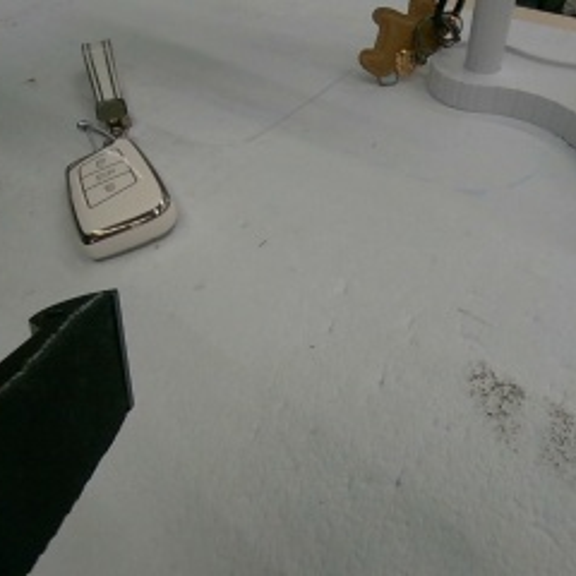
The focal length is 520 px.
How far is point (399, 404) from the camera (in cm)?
16.6
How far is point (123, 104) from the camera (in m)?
0.281
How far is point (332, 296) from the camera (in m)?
0.197
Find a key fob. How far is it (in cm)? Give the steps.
Position in the image: (123, 207)
Endpoints: (74, 219), (156, 178)
Span in the image = √((156 − 74)² + (219 − 178)²) = 92 px
Actual span ≈ 3.7 cm
Depth = focal length × actual span / span in the image = 520 × 3.7 / 92 = 20.9 cm
